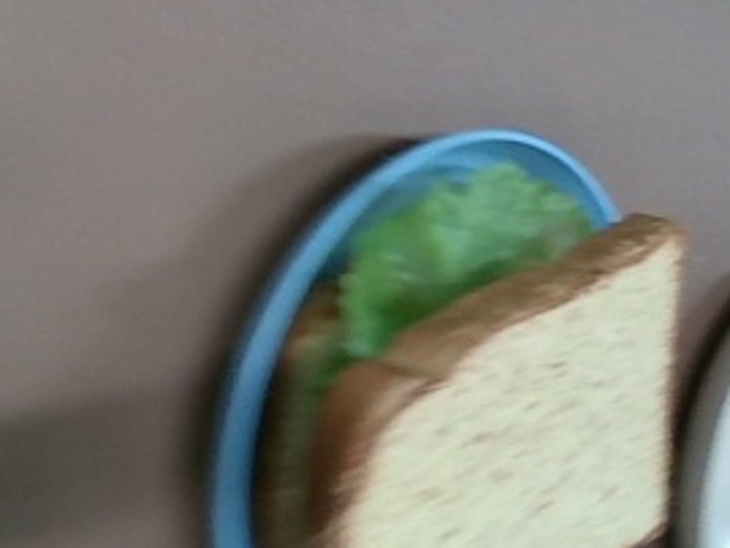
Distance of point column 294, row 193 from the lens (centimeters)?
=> Point column 294, row 193 sits about 32.4 cm away.
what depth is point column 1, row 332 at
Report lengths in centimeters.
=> I'd estimate 26.4 cm.
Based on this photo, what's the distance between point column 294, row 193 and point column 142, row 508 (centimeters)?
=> 10.3 cm
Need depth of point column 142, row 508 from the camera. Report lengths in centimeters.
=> Maybe 30.5 cm.
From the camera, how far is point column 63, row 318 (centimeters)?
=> Close to 27.6 cm.
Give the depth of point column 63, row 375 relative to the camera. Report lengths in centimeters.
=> About 27.9 cm from the camera.
